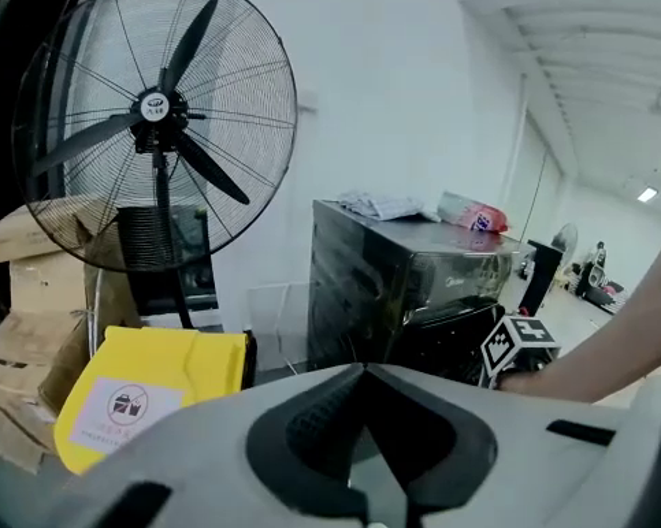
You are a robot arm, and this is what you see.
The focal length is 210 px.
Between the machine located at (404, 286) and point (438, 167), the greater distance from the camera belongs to point (438, 167).
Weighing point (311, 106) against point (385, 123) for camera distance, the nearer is point (311, 106).
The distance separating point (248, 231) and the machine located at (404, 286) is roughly 30.4 in.
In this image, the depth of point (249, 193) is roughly 23.7 in.
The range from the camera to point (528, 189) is 82.3 in.
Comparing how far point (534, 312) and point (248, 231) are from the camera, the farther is point (534, 312).
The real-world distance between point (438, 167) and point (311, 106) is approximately 33.5 in.
